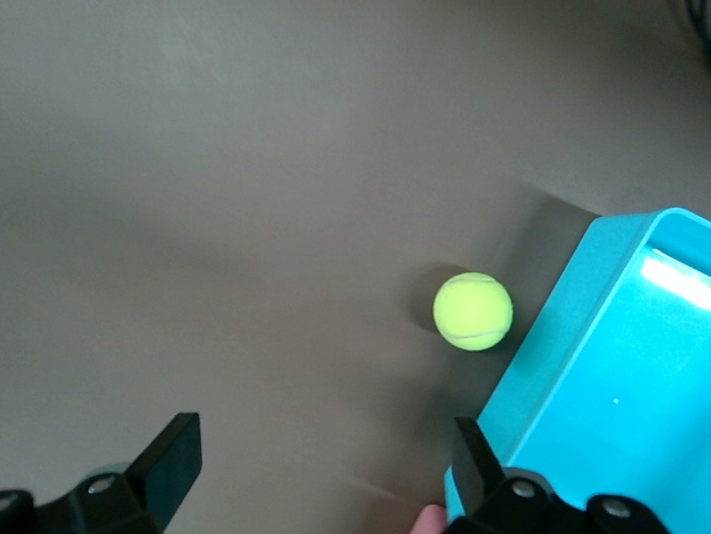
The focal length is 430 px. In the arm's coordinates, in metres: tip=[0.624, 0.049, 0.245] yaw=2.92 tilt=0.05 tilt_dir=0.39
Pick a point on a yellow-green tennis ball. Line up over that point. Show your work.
Yellow-green tennis ball: pixel (472, 306)
Spot straight below the gripper: (355, 293)
Offset right in the image ≈ 0.096 m
Offset up in the image ≈ 0.001 m
Image right, in the arm's axes = (cos(yaw), sin(yaw)) = (cos(2.92), sin(2.92)) = (-0.976, 0.220)
Image up, in the arm's axes = (-sin(yaw), cos(yaw)) = (-0.220, -0.976)
Move = offset right · image right + offset up · image up = 0.096 · (-0.976, 0.220) + 0.001 · (-0.220, -0.976) = (-0.094, 0.020) m
New position = tip + move = (0.624, 0.049) + (-0.094, 0.020) = (0.530, 0.069) m
Length of the move = √((-0.094)² + 0.020²) = 0.096 m
Already lined up (within 0.02 m)? 0.096 ≥ 0.02, so no
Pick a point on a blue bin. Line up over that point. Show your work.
Blue bin: pixel (598, 406)
Spot straight below the gripper: (355, 293)
Offset right in the image ≈ 0.237 m
Offset up in the image ≈ -0.117 m
Image right, in the arm's axes = (cos(yaw), sin(yaw)) = (cos(2.92), sin(2.92)) = (-0.976, 0.220)
Image up, in the arm's axes = (-sin(yaw), cos(yaw)) = (-0.220, -0.976)
Move = offset right · image right + offset up · image up = 0.237 · (-0.976, 0.220) + (-0.117) · (-0.220, -0.976) = (-0.206, 0.166) m
New position = tip + move = (0.624, 0.049) + (-0.206, 0.166) = (0.418, 0.215) m
Length of the move = √((-0.206)² + 0.166²) = 0.265 m
Already lined up (within 0.02 m)? 0.265 ≥ 0.02, so no
